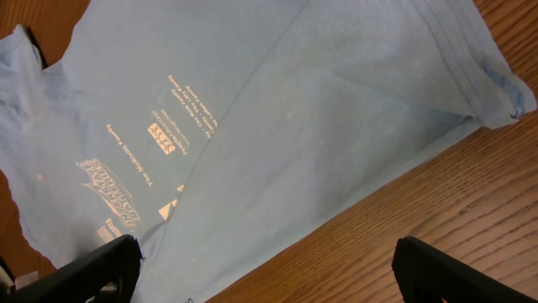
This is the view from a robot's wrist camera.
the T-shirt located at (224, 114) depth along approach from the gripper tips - 20.6 cm
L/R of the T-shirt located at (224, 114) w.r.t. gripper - Left
